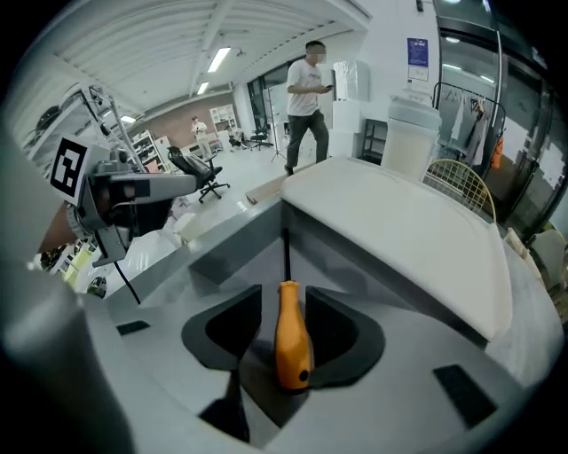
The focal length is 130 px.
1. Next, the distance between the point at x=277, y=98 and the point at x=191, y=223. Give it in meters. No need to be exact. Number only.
4.4
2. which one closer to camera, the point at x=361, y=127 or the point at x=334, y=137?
point at x=361, y=127
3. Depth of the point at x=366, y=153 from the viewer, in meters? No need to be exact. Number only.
2.0
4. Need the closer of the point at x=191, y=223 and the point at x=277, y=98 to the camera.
point at x=191, y=223
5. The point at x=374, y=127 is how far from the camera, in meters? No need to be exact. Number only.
1.8
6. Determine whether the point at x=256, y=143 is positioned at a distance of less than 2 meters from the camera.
no
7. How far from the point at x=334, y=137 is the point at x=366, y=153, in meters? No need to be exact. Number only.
0.6
